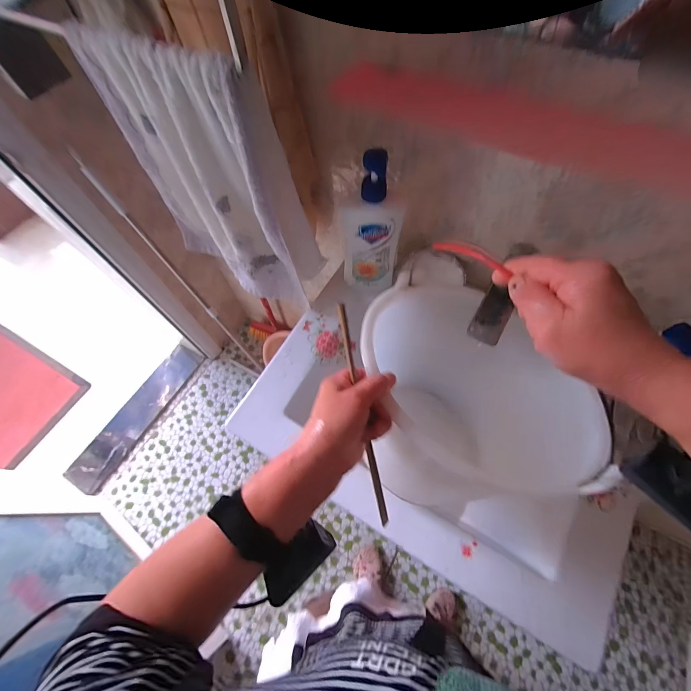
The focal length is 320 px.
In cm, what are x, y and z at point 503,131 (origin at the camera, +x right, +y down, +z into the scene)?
(19.6, -26.6, 40.2)

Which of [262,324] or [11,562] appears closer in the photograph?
[11,562]

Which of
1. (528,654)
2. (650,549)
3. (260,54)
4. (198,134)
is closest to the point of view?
(198,134)

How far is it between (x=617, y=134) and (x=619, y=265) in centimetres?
18.6

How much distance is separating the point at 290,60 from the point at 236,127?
8.62 inches

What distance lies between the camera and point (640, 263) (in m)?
0.446

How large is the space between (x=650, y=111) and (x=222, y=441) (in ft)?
4.749

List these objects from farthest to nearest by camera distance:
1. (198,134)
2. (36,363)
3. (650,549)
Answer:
(36,363) → (650,549) → (198,134)

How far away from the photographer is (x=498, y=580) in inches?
17.24

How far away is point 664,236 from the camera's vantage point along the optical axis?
0.405 metres

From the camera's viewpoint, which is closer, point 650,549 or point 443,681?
point 443,681

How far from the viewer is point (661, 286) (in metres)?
0.454

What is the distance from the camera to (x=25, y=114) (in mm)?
640

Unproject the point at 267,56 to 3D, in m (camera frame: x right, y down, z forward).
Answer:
(-0.105, -0.392, 0.439)

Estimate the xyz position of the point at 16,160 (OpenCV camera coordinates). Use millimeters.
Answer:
(-706, -397, 696)

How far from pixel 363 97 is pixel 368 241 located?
0.195 meters

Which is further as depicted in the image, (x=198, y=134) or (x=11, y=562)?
(x=11, y=562)

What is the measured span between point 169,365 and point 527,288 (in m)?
1.590

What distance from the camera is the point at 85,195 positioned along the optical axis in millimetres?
807

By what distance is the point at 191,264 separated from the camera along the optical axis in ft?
3.815

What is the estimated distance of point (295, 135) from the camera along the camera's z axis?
1.766ft

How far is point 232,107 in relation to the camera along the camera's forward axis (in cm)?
32.0

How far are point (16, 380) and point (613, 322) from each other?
2.154m
